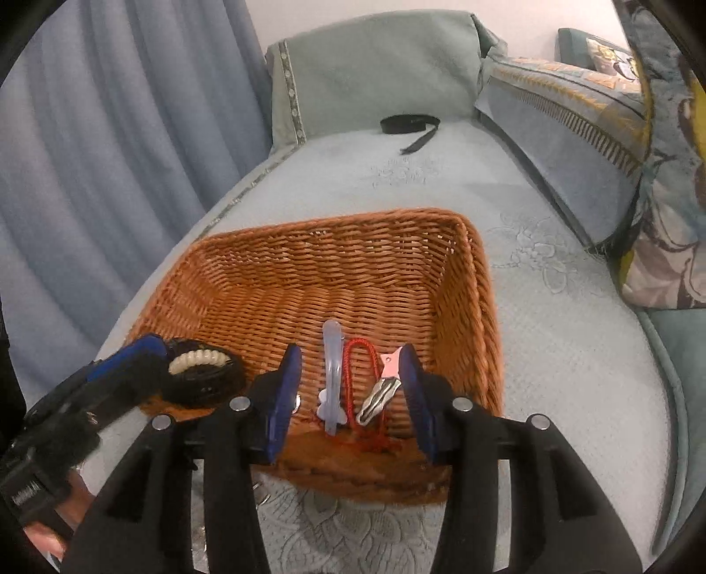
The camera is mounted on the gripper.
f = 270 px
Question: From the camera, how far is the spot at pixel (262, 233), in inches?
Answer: 9.7

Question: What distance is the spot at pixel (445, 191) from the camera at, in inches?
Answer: 14.5

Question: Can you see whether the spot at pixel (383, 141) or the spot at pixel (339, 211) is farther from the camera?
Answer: spot at pixel (383, 141)

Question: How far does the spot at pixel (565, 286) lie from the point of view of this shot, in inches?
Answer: 8.2

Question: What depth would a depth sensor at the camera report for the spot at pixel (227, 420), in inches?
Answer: 2.7

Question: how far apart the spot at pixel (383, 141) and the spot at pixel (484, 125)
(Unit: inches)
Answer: 13.4

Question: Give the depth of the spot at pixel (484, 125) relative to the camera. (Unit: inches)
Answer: 25.6

